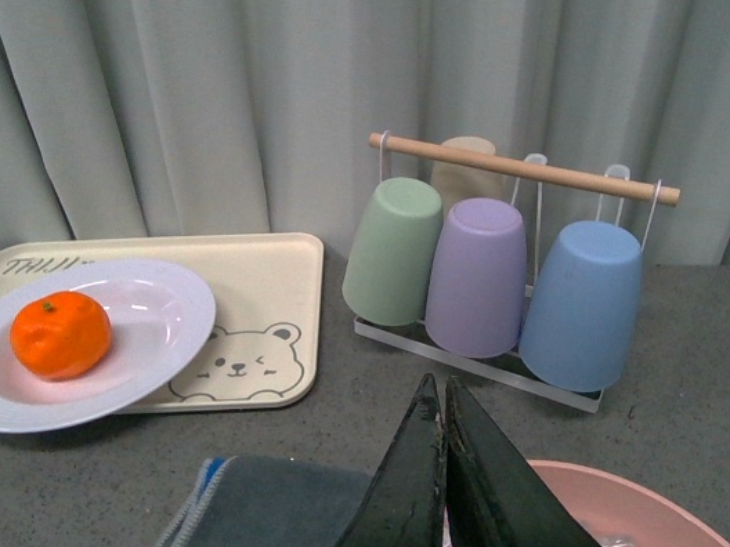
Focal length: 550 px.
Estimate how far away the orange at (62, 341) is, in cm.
44.4
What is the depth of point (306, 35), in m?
0.508
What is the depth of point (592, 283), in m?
0.342
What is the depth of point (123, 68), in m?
0.538
